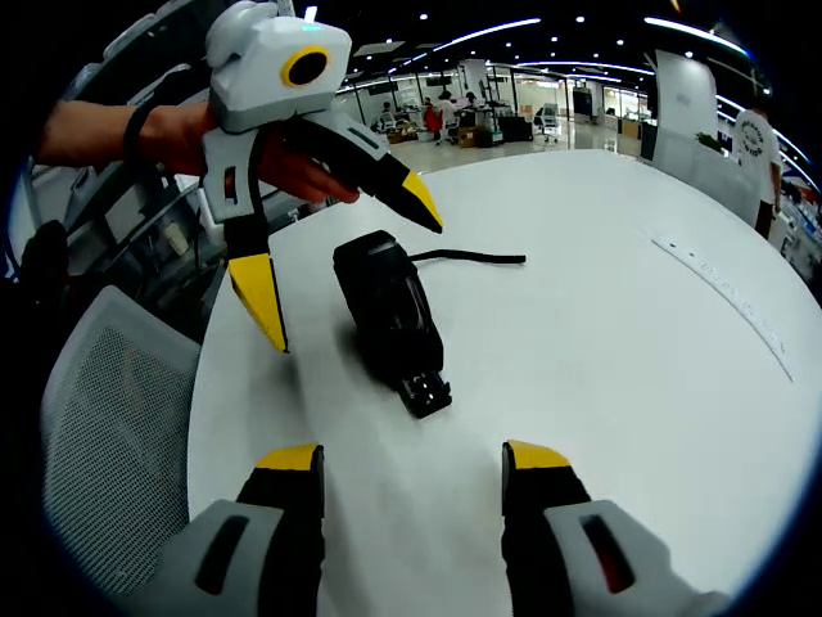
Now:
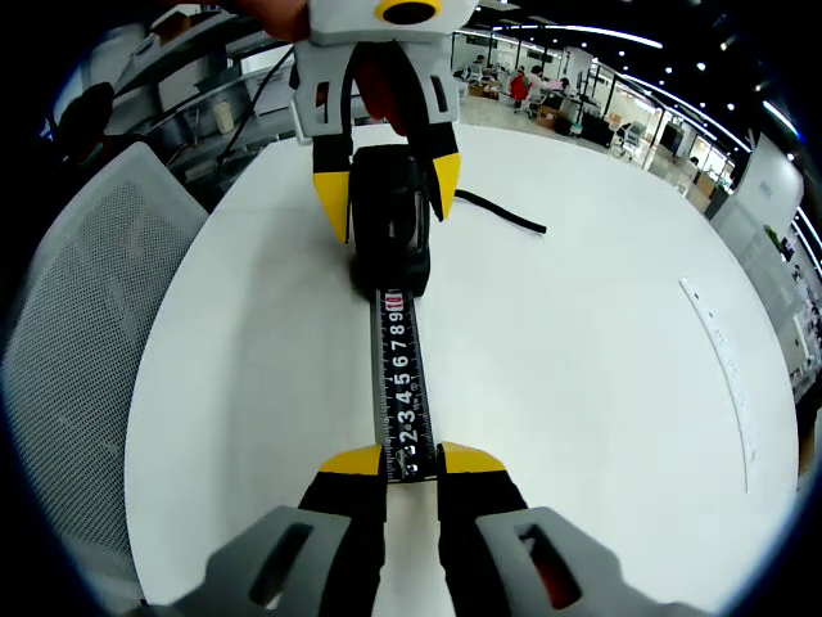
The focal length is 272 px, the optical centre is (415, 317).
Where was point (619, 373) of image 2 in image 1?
[640, 353]
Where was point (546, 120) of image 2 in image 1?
[468, 140]
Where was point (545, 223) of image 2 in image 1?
[521, 251]
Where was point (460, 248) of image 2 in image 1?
[455, 306]
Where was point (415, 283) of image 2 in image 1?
[434, 361]
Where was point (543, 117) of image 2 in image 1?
[465, 138]
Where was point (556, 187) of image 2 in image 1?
[512, 206]
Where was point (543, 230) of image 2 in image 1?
[523, 259]
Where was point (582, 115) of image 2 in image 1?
[497, 120]
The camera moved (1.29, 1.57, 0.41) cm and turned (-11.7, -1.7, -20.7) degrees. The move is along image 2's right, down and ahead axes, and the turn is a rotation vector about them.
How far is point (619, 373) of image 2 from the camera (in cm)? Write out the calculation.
Same point in image 1: (640, 353)
Lens distortion: too large to triangulate
Depth ≈ 15.3 cm
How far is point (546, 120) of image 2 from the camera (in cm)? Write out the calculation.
Same point in image 1: (468, 140)
Lens distortion: too large to triangulate
Depth ≈ 321.6 cm
